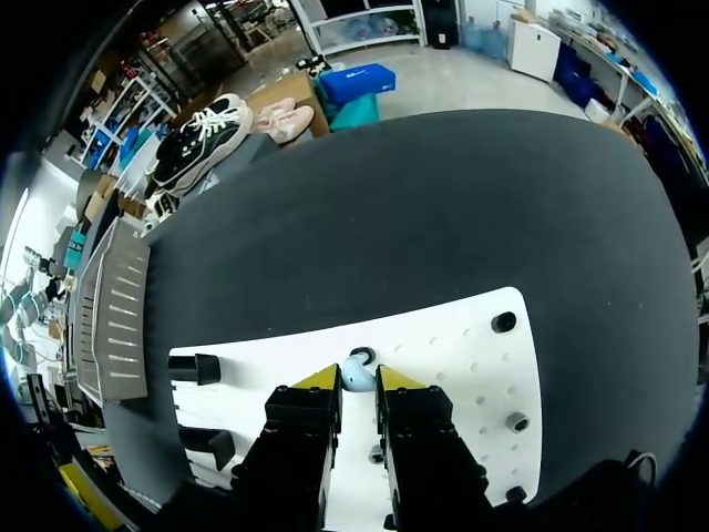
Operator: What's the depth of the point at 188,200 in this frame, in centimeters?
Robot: Looks like 44.6 cm.
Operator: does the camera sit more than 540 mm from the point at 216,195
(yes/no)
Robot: no
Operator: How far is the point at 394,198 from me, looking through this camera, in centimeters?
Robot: It's about 16.2 cm away.
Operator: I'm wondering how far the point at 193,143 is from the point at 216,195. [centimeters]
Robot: Looks like 34.2 cm.
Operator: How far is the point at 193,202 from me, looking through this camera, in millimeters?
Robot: Maybe 239 mm.
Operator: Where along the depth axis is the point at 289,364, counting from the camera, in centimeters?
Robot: About 13.7 cm.
